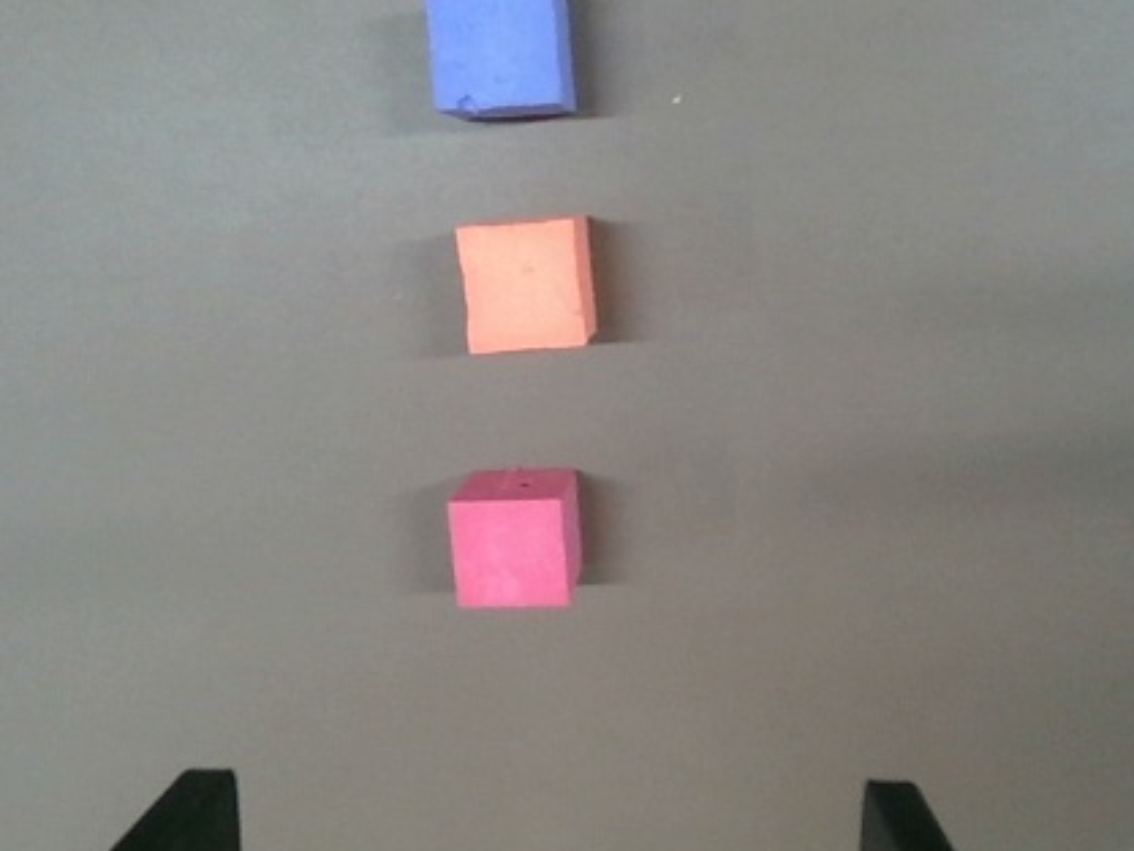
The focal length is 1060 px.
Input: Which direction in the image, down or up, should the orange block near x=528, y=267 be moved toward the purple block near x=496, y=28?
a. down
b. up
Output: b.
Input: With respect to the picture, does the purple block near x=496, y=28 head down or up to reach the red block near x=515, y=517?
a. up
b. down
Output: b.
Input: The red block near x=515, y=517 narrower than 200 mm?
a. No
b. Yes
Output: b.
Input: I'm curious, is the orange block near x=528, y=267 narrower than 30 mm?
a. Yes
b. No
Output: b.
